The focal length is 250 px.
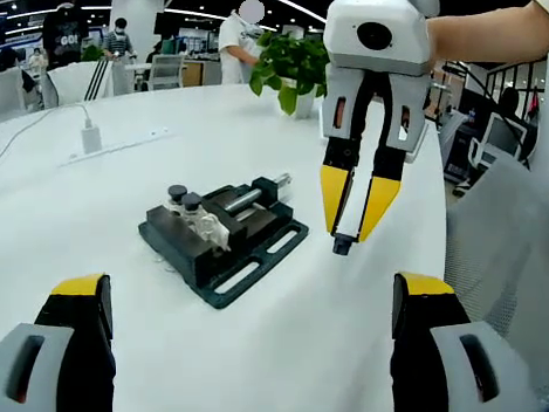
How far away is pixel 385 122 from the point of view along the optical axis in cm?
16.3

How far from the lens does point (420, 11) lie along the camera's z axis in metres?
0.10

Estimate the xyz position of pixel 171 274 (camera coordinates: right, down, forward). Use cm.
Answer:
(-9.3, 6.6, 21.1)

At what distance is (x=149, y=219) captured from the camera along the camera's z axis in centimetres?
21.2

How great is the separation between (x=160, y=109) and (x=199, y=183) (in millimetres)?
499

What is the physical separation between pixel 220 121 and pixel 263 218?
0.47 m

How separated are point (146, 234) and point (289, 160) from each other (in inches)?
12.31

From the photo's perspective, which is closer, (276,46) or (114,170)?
(114,170)

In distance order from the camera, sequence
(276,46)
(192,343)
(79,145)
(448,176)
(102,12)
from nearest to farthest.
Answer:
1. (192,343)
2. (79,145)
3. (276,46)
4. (448,176)
5. (102,12)

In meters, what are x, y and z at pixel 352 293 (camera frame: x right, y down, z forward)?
(0.078, 0.088, 0.227)

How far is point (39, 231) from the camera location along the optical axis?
196 millimetres

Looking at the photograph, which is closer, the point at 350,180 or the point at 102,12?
the point at 350,180

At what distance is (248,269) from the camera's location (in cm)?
23.6

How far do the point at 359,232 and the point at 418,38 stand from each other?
0.435 feet

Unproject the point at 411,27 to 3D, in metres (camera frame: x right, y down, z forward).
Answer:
(0.083, -0.097, 0.099)

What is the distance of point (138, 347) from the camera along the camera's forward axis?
0.473ft

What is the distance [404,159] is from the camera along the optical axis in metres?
0.15

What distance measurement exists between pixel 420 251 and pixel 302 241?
167 mm

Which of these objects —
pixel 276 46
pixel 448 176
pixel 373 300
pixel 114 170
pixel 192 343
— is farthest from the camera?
pixel 448 176

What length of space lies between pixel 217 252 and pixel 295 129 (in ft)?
1.75

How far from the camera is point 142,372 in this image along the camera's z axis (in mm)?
128

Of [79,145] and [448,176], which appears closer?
[79,145]

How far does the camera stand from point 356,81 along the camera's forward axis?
164mm
